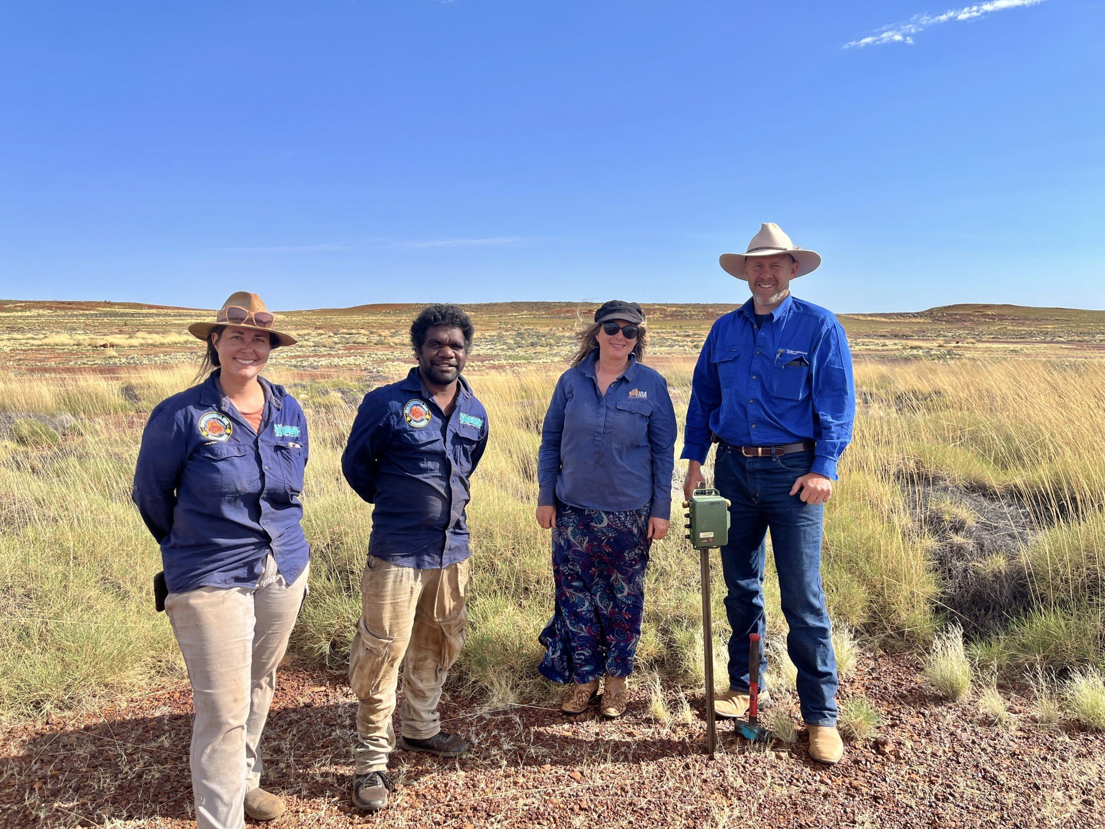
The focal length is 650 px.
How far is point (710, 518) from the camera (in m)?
3.076
